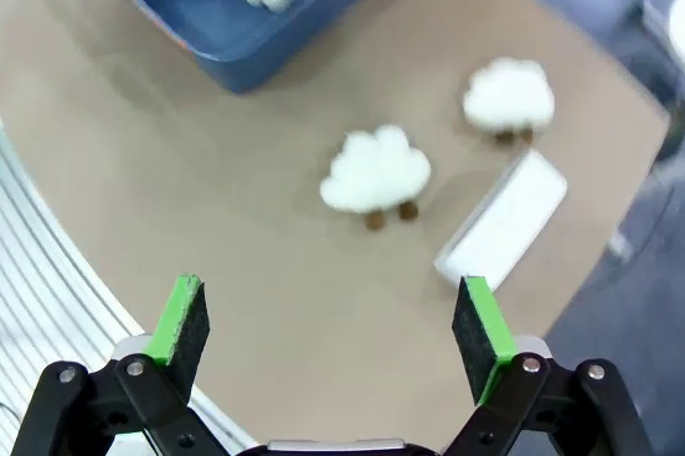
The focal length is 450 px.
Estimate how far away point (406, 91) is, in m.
0.472
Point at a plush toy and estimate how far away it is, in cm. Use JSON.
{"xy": [379, 174], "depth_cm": 41.1}
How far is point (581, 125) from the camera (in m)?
0.453
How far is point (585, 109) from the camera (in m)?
0.459
